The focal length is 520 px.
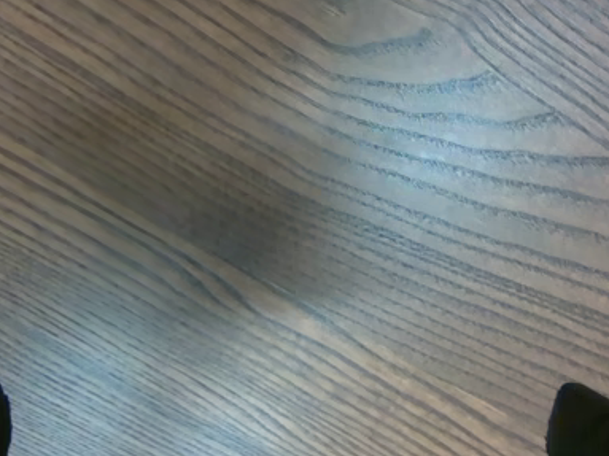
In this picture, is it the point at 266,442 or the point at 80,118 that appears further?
the point at 266,442

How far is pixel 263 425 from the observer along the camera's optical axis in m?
0.239

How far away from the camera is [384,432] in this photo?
24.4 cm

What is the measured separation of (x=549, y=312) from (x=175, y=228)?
0.551ft

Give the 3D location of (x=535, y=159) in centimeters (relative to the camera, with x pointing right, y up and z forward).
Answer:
(9.5, 2.8, 21.9)

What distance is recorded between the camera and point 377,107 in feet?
0.689

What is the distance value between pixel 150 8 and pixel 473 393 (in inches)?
8.52

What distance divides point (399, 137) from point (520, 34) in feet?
0.200

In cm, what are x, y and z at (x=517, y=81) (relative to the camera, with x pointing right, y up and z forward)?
(8.5, 5.8, 21.1)

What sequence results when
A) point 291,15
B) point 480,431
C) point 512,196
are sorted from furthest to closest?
point 480,431 → point 512,196 → point 291,15

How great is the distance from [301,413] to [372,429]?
1.37 inches

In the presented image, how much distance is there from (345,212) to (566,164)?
9.4 cm

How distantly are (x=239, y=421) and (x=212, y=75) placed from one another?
155 millimetres

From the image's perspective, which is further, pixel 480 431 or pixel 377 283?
pixel 480 431

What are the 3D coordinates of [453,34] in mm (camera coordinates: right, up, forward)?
(58, 76, 205)

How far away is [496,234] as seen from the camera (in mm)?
225

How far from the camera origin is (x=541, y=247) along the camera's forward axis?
0.228 m

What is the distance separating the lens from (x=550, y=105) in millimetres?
214

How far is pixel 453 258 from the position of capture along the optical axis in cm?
22.6

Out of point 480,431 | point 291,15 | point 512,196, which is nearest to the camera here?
point 291,15

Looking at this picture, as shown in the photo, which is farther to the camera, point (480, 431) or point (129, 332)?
point (480, 431)

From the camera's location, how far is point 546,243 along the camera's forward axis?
0.228 m

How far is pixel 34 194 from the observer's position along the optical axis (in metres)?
0.208
